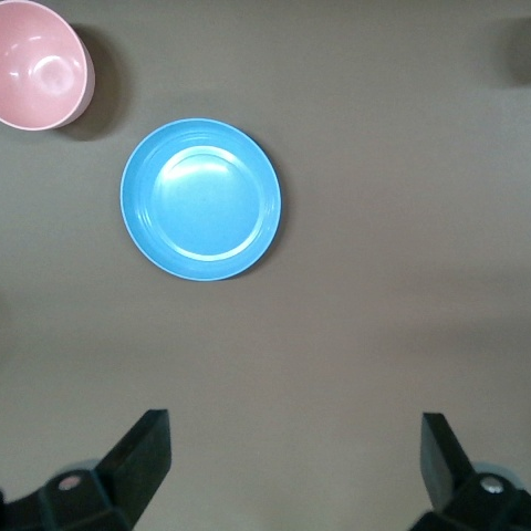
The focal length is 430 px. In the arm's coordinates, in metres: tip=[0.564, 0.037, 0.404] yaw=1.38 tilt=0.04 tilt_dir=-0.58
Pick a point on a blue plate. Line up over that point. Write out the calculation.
Blue plate: at (200, 199)
Going straight down, the gripper lands at: (321, 265)
Error right in the image ~ -0.152 m
Error up in the image ~ 0.087 m
Image right, in the arm's axes = (cos(yaw), sin(yaw)) = (cos(1.38), sin(1.38)) = (0.190, 0.982)
Image up, in the arm's axes = (-sin(yaw), cos(yaw)) = (-0.982, 0.190)
Move = error right * image right + error up * image up = -0.152 * (0.190, 0.982) + 0.087 * (-0.982, 0.190) = (-0.114, -0.133) m
New position = tip + move = (0.564, 0.037) + (-0.114, -0.133) = (0.450, -0.096) m
Length of the move = sqrt((-0.114)**2 + (-0.133)**2) = 0.175 m
Already lined up (within 0.02 m)? 0.175 >= 0.02, so no
